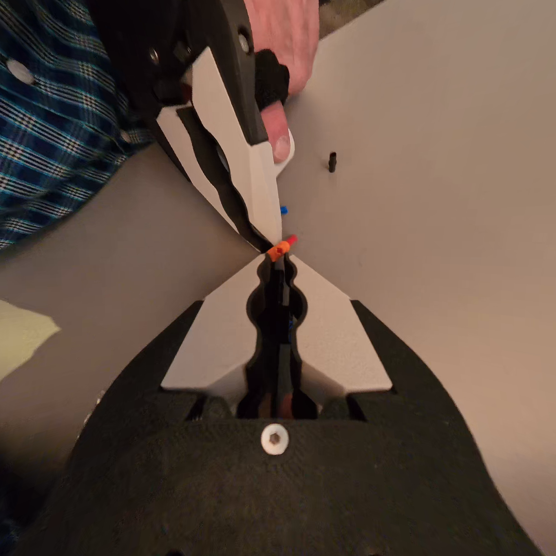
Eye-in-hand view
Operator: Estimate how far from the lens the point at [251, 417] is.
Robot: Depth: 15 centimetres.
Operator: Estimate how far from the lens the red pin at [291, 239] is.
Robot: Depth: 16 centimetres.
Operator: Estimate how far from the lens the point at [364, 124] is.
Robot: Depth: 18 centimetres.
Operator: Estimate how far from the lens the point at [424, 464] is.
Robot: Depth: 5 centimetres.
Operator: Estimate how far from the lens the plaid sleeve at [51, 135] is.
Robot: Depth: 15 centimetres.
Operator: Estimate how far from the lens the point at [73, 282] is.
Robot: Depth: 20 centimetres.
